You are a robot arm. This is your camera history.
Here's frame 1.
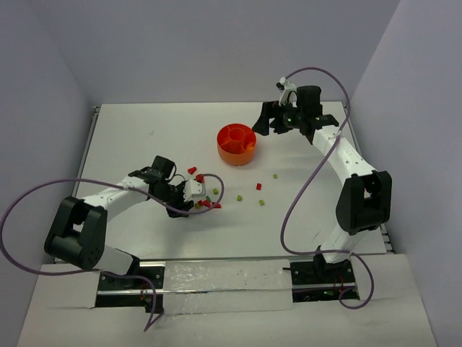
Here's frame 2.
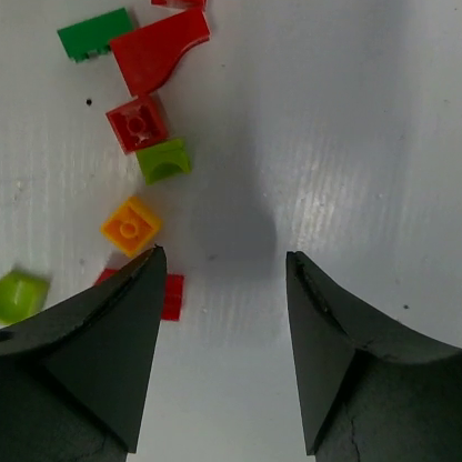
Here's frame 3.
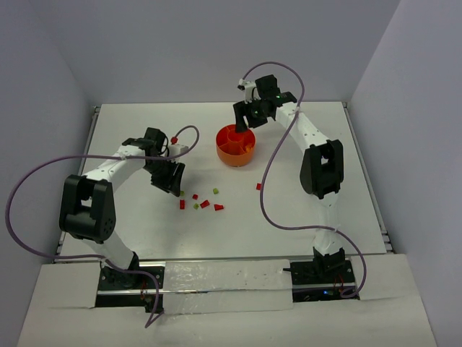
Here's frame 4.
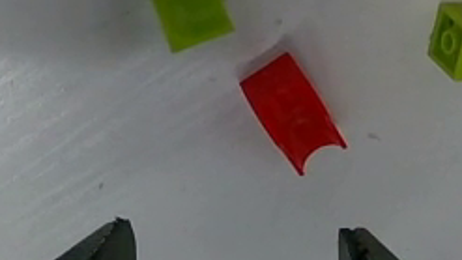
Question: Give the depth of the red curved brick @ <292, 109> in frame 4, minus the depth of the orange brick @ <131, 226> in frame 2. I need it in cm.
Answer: 3.0

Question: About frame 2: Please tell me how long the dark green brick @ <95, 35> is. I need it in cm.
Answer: 2.5

